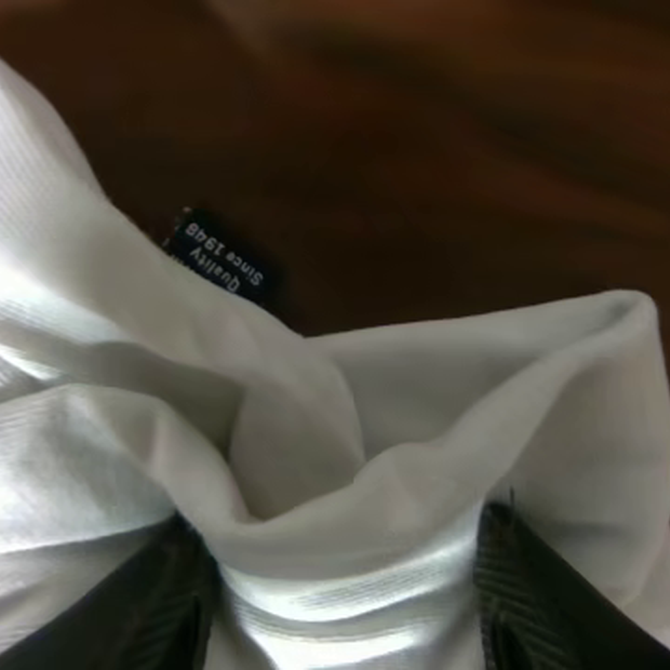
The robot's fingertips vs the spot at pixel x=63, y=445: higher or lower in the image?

lower

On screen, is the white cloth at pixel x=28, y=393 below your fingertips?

no

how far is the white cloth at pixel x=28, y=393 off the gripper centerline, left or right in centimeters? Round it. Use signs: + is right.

-5

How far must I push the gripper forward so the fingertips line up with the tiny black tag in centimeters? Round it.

1

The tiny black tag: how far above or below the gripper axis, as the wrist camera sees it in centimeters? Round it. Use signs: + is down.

-5

